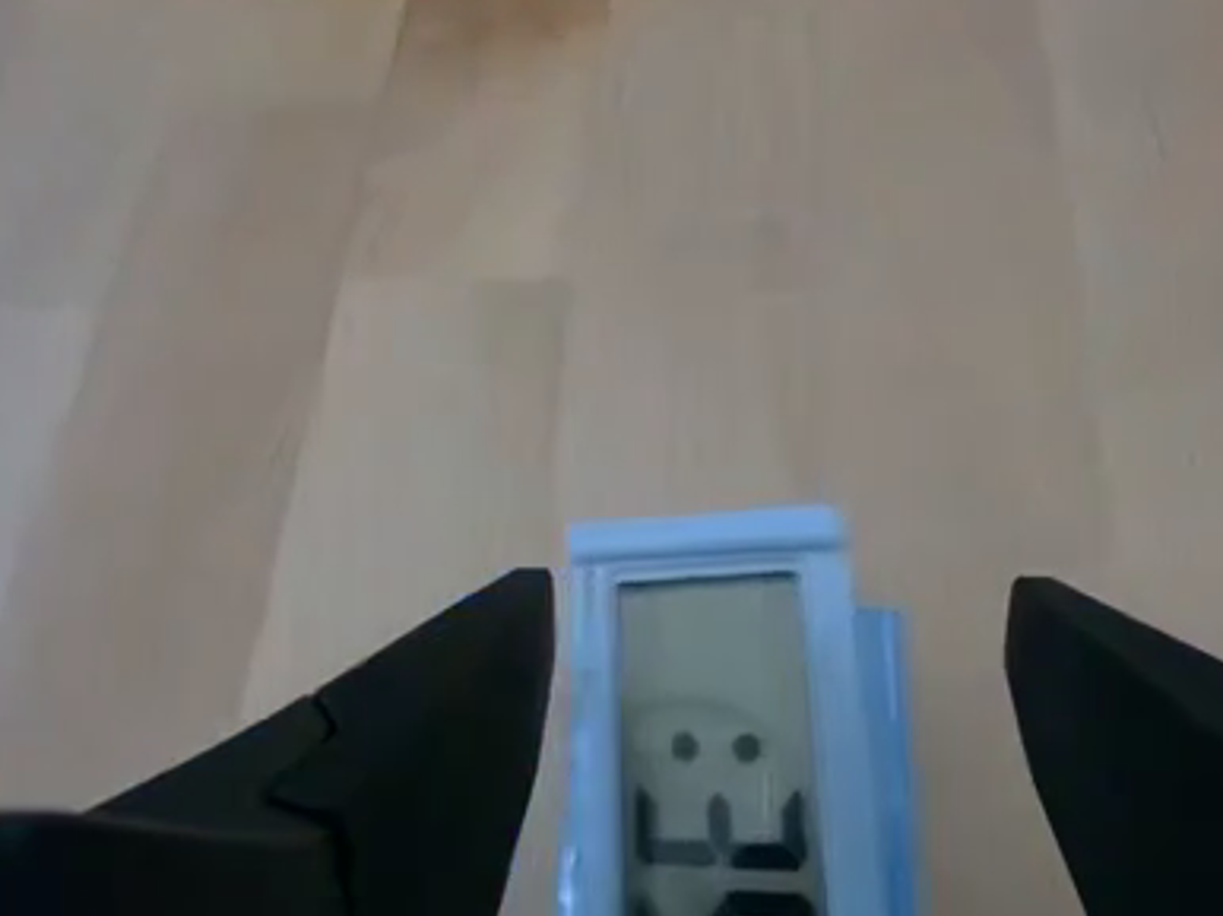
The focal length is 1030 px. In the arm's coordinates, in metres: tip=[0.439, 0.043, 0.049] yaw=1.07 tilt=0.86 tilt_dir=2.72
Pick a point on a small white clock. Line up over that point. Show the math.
Small white clock: pixel (730, 762)
Where the gripper would land: (777, 651)
Offset right in the picture ≈ -0.006 m
Offset up in the picture ≈ -0.012 m
Picture right, in the arm's axes = (cos(yaw), sin(yaw)) = (cos(1.07), sin(1.07)) = (0.480, 0.877)
Picture up, in the arm's axes = (-sin(yaw), cos(yaw)) = (-0.877, 0.480)
Move = offset right × picture right + offset up × picture up = -0.006 × (0.480, 0.877) + (-0.012) × (-0.877, 0.480) = (0.008, -0.011) m
Goal = tip + move = (0.439, 0.043) + (0.008, -0.011) = (0.447, 0.032) m
Length of the move = √(0.008² + (-0.011)²) = 0.014 m
Already lined up (within 0.02 m)? 0.014 < 0.02, so yes
